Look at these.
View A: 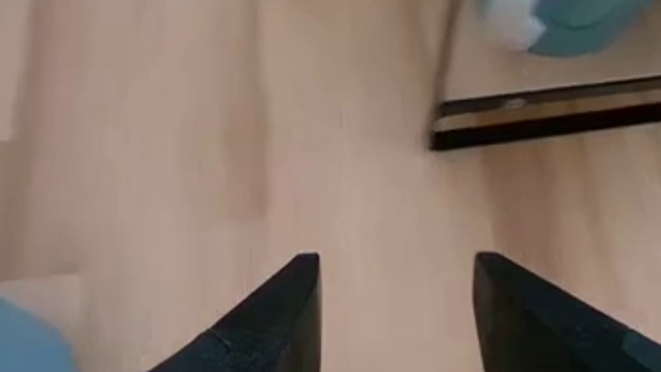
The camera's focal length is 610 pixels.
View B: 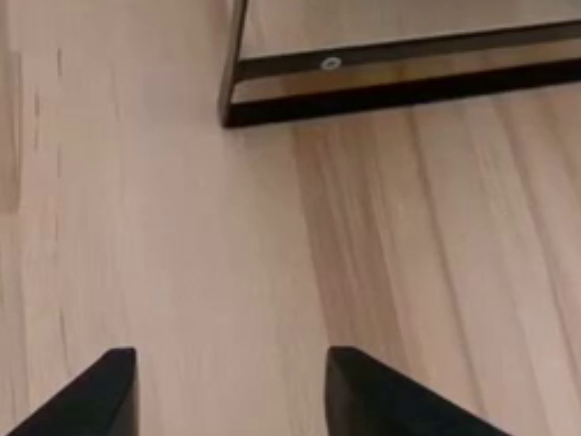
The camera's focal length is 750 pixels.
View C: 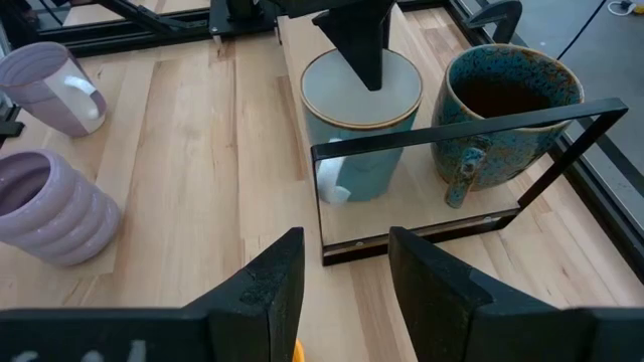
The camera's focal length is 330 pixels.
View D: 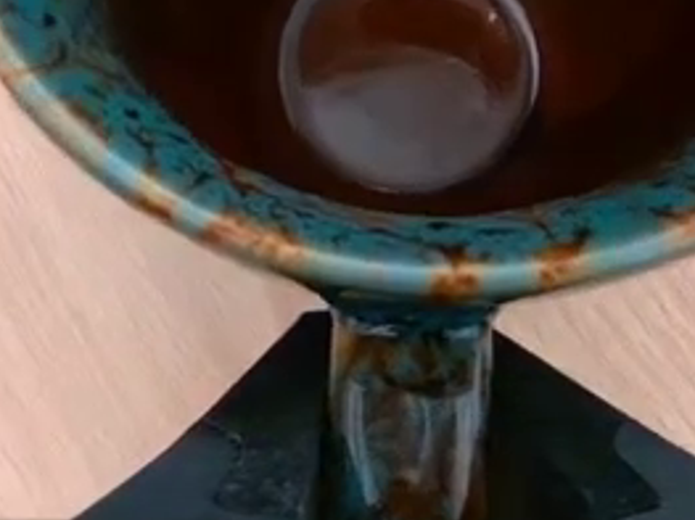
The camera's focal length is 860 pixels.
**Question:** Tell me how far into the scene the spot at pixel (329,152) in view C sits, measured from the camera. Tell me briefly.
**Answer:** 7.6 inches.

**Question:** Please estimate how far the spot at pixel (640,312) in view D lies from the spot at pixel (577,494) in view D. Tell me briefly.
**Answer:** That's roughly 4.8 inches.

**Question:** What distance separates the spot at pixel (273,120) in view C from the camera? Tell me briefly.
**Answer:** 18.3 inches or so.

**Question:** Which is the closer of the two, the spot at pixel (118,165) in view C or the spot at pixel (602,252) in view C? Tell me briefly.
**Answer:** Closer: the spot at pixel (602,252) in view C

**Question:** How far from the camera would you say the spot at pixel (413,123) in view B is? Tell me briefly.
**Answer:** Its depth is about 12.6 inches.

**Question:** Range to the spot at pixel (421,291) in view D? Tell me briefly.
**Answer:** That's 2.4 inches.

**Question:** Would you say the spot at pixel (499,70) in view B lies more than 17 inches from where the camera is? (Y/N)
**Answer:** N.

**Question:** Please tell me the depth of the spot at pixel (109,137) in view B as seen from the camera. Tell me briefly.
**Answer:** Somewhere near 11.8 inches.

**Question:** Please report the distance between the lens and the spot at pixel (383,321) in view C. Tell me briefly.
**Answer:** Its depth is about 12.2 inches.

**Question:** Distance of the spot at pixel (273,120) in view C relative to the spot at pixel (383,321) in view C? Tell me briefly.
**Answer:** Best guess: 11.7 inches.

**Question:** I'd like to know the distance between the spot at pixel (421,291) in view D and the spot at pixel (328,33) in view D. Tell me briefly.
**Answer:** About 4.3 inches apart.

